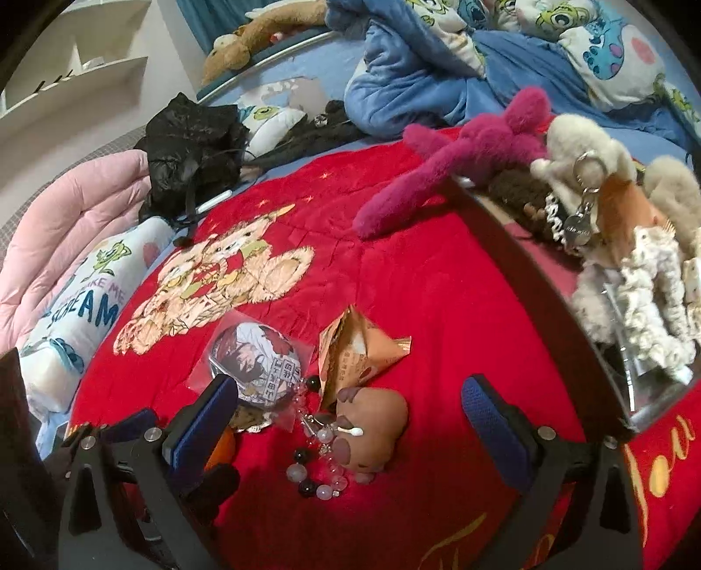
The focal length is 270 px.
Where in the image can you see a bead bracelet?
(316, 456)

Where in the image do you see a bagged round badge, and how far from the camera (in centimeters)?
(256,366), 14.8 centimeters

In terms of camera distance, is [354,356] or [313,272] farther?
[313,272]

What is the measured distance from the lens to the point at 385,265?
22.2 cm

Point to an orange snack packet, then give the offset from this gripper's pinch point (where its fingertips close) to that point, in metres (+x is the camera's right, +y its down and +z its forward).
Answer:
(355, 355), offset (0.002, -0.008, 0.001)

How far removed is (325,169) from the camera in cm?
50.4

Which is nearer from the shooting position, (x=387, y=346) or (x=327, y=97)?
(x=387, y=346)

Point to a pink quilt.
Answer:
(66, 227)

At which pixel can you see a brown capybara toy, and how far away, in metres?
[373, 421], 0.107 metres

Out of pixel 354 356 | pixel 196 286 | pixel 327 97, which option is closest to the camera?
pixel 354 356

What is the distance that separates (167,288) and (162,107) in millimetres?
1427

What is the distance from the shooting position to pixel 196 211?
727mm

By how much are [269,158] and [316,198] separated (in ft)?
1.893

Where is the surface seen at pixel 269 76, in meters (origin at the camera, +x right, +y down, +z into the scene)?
(-0.358, -0.991, 0.869)

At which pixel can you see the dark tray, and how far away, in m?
[526, 262], 0.124 m

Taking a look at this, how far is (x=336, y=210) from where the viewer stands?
0.341m

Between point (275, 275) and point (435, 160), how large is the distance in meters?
0.192

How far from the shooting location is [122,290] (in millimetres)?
437

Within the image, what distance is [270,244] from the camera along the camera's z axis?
33.5cm

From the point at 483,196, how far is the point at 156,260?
68.7cm

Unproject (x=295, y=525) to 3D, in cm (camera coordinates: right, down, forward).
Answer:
(-2.6, 11.0, 9.4)

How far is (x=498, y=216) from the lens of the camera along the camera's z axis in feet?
0.670

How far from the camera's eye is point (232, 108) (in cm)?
91.3
